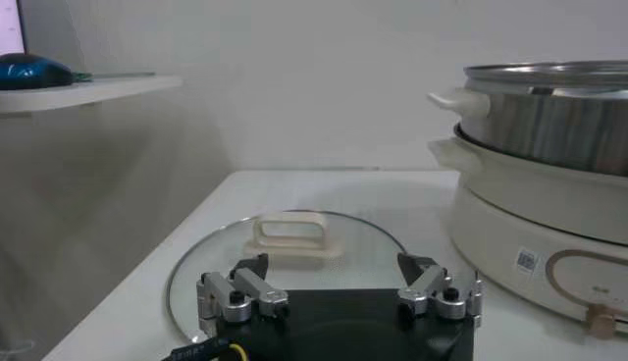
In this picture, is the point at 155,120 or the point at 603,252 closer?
the point at 603,252

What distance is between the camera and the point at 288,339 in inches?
5.20

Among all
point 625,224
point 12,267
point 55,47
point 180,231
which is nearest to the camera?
point 625,224

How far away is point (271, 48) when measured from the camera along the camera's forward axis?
0.645m

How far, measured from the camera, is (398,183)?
2.085ft

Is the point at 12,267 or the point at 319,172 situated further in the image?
the point at 12,267

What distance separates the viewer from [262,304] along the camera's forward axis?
14.9cm

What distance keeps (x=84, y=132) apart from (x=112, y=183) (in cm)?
13.0

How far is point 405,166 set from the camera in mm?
708

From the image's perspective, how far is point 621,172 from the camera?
9.24 inches

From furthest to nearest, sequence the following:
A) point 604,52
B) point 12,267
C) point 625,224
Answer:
1. point 12,267
2. point 604,52
3. point 625,224

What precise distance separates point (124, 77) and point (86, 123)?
0.649ft

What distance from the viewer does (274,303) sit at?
0.483ft

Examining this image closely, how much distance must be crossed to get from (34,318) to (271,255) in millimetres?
1014

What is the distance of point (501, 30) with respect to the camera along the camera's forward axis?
59.4 centimetres

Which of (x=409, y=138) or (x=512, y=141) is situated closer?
(x=512, y=141)

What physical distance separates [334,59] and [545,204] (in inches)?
18.86

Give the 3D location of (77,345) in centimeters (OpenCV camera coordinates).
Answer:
(-21.5, 14.5, 29.1)

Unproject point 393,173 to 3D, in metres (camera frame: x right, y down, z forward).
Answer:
(0.171, -0.027, 0.696)

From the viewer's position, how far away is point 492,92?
303 millimetres

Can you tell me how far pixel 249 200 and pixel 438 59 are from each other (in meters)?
0.449

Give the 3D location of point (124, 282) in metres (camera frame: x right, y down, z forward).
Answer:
(-0.222, 0.112, 0.376)

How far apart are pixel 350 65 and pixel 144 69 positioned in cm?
43.3
